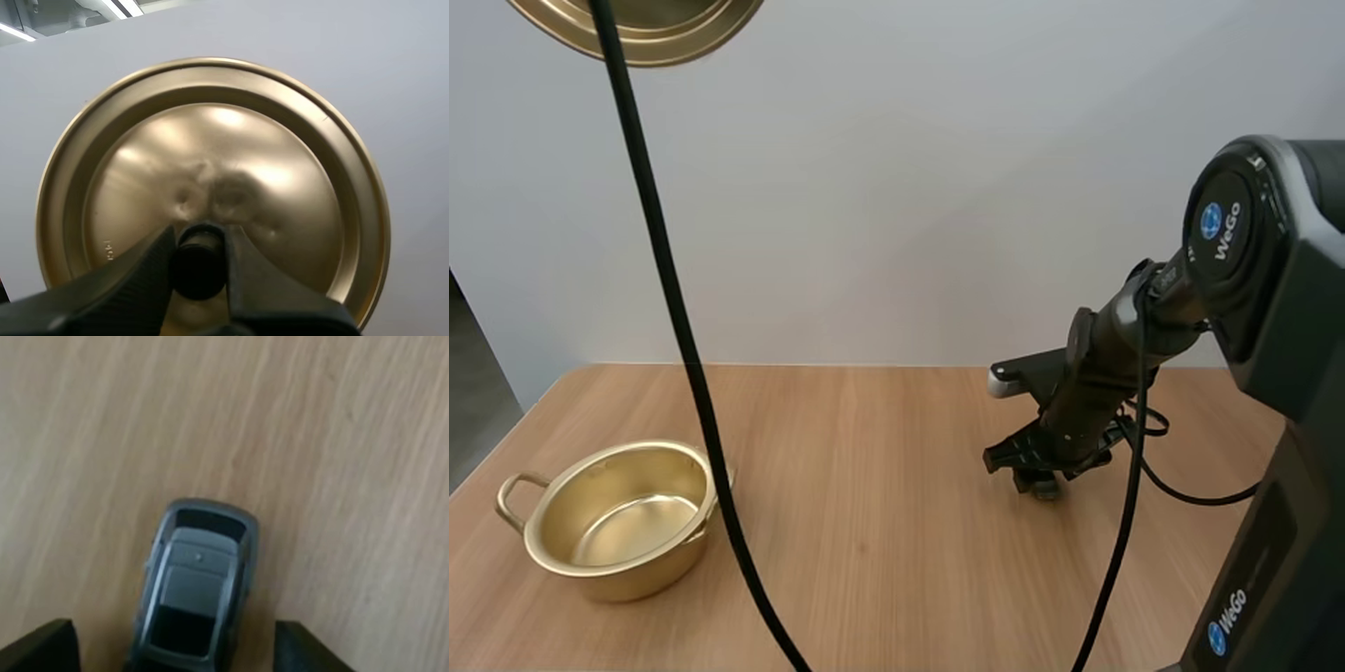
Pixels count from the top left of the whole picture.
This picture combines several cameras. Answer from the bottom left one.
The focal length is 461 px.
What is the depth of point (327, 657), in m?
0.097
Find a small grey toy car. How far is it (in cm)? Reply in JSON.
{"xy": [187, 633], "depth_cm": 10.9}
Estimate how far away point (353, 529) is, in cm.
13.3
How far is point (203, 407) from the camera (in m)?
0.131
